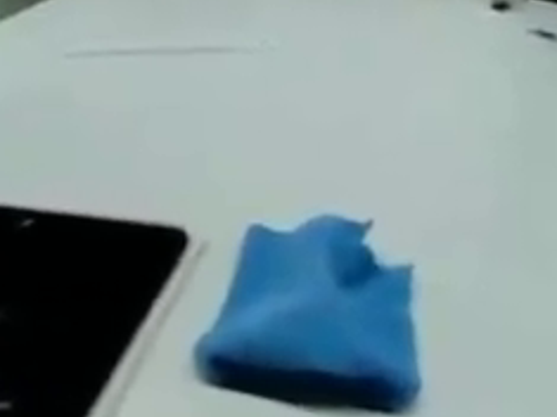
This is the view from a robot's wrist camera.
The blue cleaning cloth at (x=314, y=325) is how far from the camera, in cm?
19.7 centimeters.

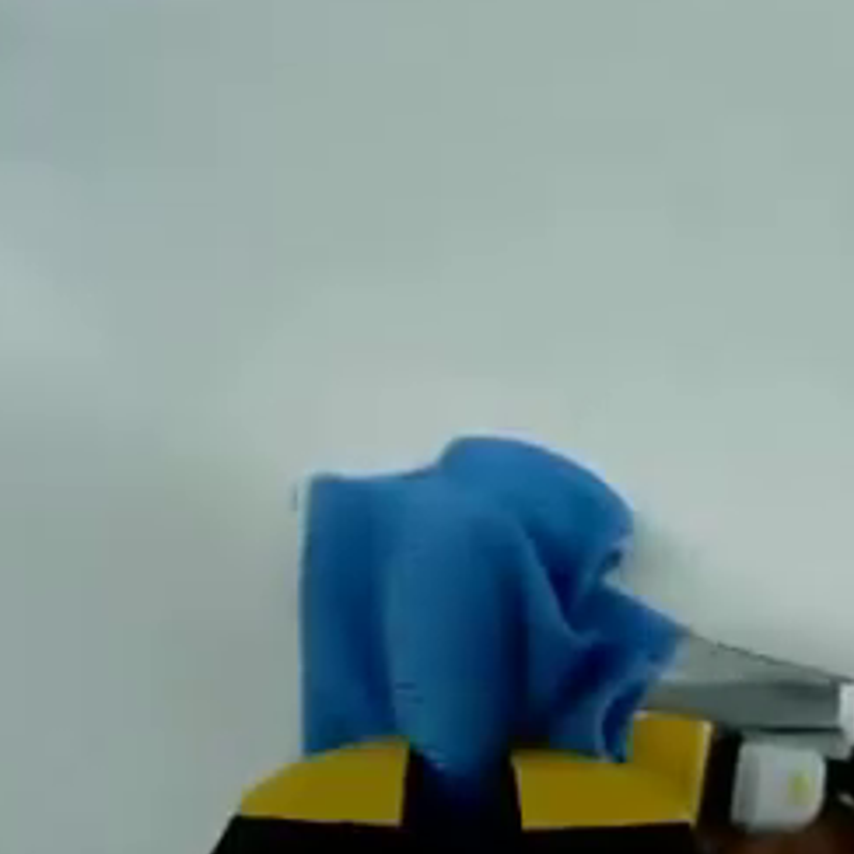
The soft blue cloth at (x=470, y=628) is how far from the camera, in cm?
10.2 centimeters.

